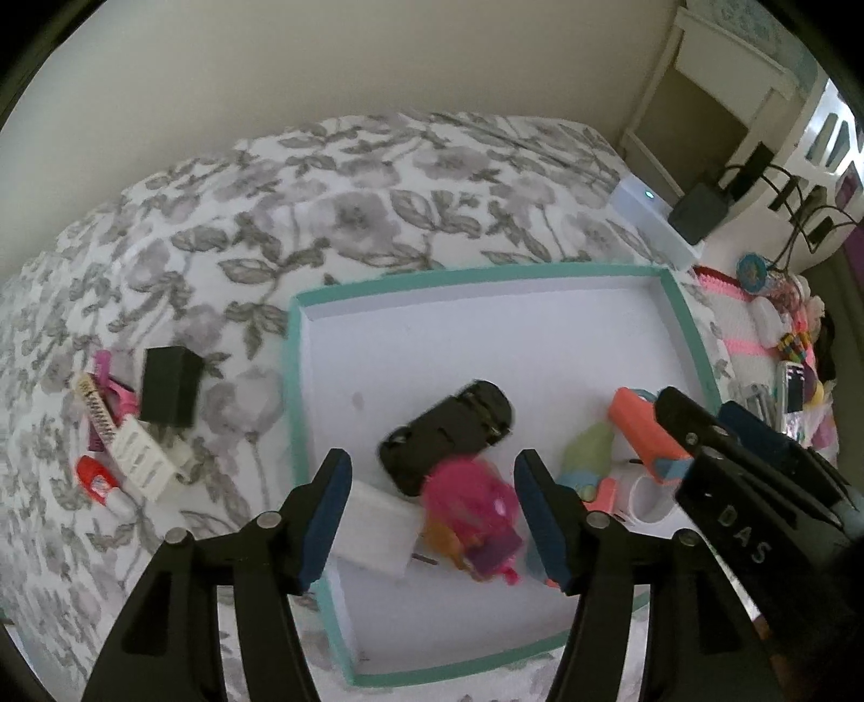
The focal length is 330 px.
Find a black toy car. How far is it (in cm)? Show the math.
Location: (472, 420)
Edge pixels: (389, 474), (505, 396)
Span in pixels = √((505 - 389)² + (474 - 396)²) = 140 px
Physical span ≈ 7.2 cm
Depth = focal length · physical span / span in pixels = 330 · 7.2 / 140 = 17.0 cm
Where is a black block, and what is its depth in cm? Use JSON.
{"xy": [172, 369], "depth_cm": 16.4}
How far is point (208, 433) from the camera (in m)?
0.18
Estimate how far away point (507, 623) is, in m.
0.15
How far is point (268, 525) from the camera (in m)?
0.07
